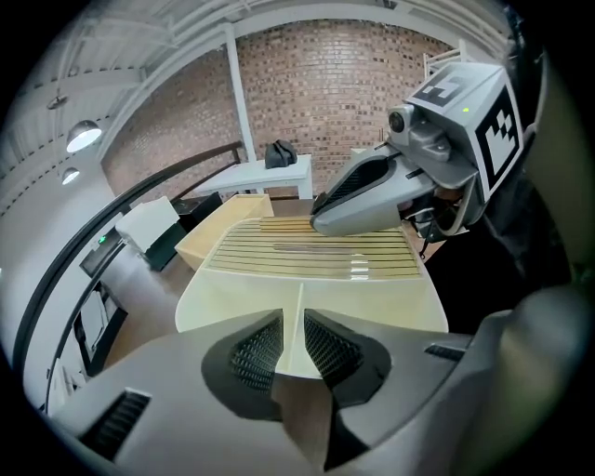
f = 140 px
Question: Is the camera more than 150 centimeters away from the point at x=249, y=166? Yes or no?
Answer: no

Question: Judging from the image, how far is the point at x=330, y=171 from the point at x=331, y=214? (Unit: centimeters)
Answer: 188.0 centimeters

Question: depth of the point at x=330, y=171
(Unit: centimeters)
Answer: 175.1 centimeters

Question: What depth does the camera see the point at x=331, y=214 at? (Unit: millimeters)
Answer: 117 millimeters

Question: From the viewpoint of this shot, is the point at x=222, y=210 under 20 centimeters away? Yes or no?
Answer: no

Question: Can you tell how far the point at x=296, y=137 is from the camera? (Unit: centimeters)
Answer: 150.5 centimeters

